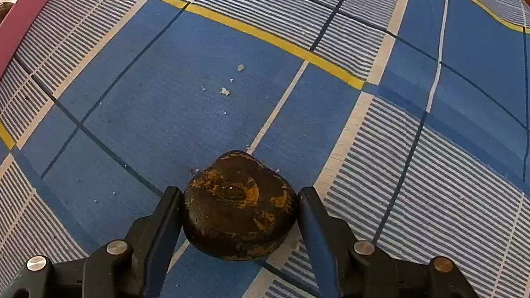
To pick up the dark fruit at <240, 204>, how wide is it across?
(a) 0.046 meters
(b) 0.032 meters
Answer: (a)
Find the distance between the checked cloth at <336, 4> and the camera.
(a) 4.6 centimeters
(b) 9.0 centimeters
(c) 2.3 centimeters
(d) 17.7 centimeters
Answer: (d)
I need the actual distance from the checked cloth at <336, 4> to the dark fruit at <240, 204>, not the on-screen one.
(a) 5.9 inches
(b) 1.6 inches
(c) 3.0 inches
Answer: (a)
